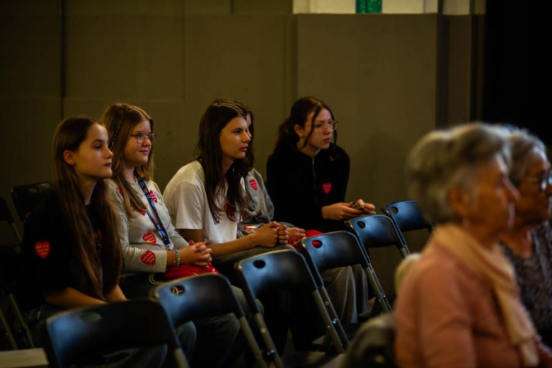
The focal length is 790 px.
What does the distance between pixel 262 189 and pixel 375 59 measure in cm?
138

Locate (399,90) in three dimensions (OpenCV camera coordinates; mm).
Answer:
(862, -650, 5516)

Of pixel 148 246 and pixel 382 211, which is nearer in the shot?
pixel 148 246

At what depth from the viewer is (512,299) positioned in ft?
6.22

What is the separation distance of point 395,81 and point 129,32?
1877 millimetres

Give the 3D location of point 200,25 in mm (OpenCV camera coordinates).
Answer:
(-520, -1096, 5449)

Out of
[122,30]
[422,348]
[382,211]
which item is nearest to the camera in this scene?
[422,348]

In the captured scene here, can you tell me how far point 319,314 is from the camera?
4.20 metres

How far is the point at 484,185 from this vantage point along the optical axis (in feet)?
6.07

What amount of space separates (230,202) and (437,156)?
2421mm

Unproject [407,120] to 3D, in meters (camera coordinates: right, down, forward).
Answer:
(0.92, -0.44, 5.54)

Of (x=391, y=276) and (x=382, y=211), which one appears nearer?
(x=382, y=211)

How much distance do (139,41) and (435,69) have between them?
2067 millimetres

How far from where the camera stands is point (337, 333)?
321 centimetres

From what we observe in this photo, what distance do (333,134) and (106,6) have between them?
1.82m

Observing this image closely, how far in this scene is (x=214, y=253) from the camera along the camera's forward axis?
4.03 m

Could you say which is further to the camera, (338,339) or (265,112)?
(265,112)

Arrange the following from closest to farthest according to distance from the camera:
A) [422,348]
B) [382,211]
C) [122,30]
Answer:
[422,348] < [382,211] < [122,30]

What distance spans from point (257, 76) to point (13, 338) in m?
2.63

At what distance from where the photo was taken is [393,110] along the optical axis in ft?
18.2

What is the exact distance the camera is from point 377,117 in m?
5.54

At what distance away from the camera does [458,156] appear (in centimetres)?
185

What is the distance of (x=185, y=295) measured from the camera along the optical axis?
2707 millimetres
